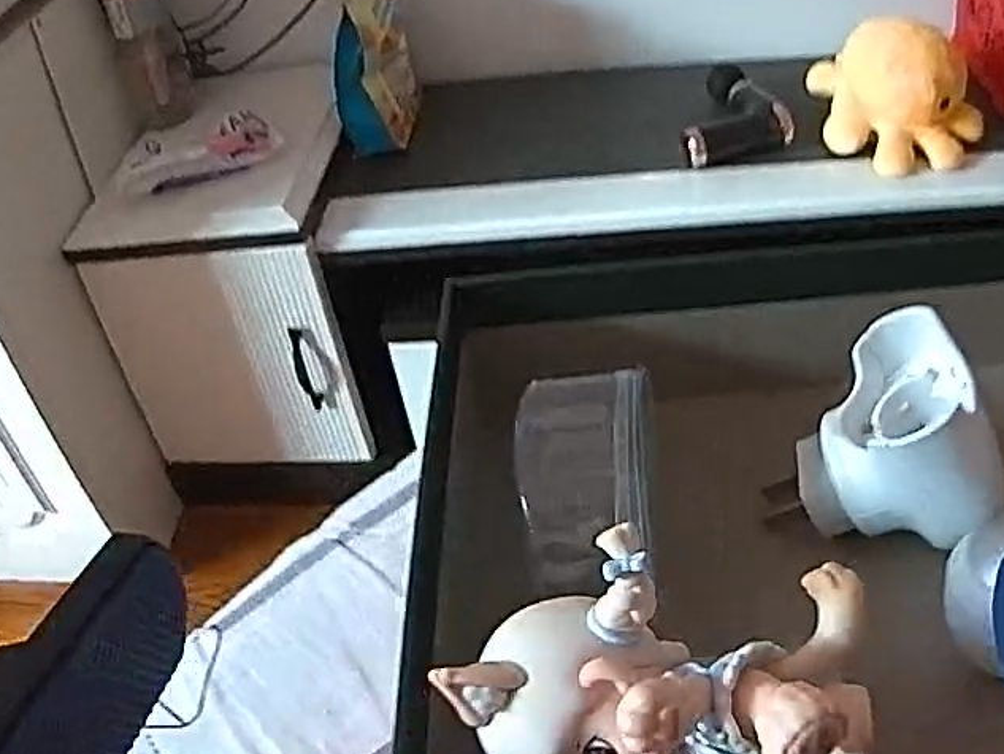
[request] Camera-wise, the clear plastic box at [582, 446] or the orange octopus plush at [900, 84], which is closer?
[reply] The clear plastic box is closer.
